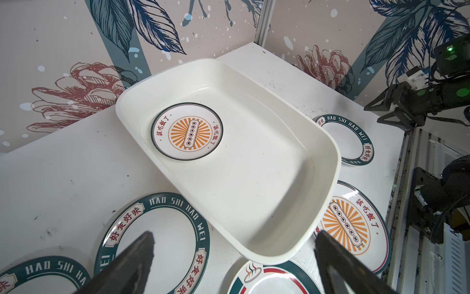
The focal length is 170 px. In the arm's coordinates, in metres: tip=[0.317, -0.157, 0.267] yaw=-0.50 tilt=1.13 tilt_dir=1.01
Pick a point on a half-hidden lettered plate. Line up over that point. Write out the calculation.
Half-hidden lettered plate: at (284, 278)
Going straight down, the gripper lands at: (216, 268)
Error right in the image ≈ 0.123 m
Error up in the image ≈ -0.014 m
Image right, in the arm's axes = (cos(yaw), sin(yaw)) = (cos(-0.50), sin(-0.50)) = (0.878, -0.479)
Image up, in the arm's axes = (-sin(yaw), cos(yaw)) = (0.479, 0.878)
Move = error right · image right + error up · image up = 0.123 · (0.878, -0.479) + (-0.014) · (0.479, 0.878) = (0.101, -0.071) m
Goal = tip + move = (0.317, -0.157) + (0.101, -0.071) = (0.418, -0.228) m
Distance to move = √(0.101² + (-0.071)²) = 0.123 m
Already lined up (within 0.02 m)? 0.123 ≥ 0.02, so no
